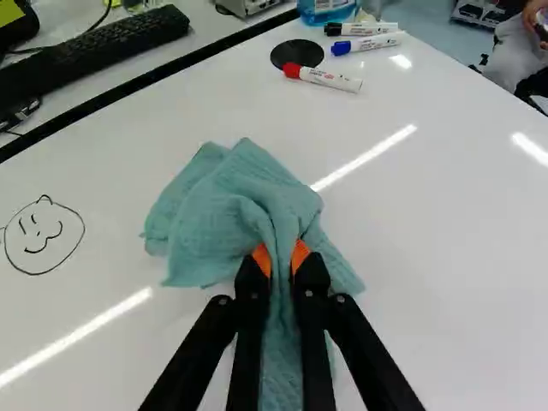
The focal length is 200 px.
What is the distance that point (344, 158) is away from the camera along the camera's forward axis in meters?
0.252

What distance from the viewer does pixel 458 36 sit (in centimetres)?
159.9

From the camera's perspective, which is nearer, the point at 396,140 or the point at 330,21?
the point at 396,140

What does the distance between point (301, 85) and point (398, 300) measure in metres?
0.312

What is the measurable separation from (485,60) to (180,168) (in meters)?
1.589

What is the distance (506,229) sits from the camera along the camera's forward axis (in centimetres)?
20.4

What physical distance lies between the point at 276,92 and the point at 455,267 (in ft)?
1.033

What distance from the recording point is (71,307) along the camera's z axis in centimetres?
20.0

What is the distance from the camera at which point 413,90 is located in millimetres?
292

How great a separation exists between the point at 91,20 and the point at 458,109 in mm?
746

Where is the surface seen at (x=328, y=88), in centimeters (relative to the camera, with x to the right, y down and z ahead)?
(7.0, -18.6, 30.4)

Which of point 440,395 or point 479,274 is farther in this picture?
point 479,274

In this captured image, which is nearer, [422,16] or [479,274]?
[479,274]

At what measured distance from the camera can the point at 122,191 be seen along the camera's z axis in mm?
253

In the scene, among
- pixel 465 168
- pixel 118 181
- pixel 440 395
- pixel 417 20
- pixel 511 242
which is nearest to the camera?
pixel 440 395

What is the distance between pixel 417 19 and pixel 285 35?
2279 mm

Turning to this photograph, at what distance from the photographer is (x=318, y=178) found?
243 mm

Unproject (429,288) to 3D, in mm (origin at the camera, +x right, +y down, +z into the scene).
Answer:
(138, 70, 188)

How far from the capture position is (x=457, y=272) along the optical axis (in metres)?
0.192

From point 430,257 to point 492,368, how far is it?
0.098 meters

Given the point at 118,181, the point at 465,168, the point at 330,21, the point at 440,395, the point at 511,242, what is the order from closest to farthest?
the point at 440,395 → the point at 511,242 → the point at 465,168 → the point at 118,181 → the point at 330,21

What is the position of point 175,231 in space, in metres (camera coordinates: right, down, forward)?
(-0.098, 0.017, 0.189)

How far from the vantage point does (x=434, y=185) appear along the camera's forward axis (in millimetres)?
230
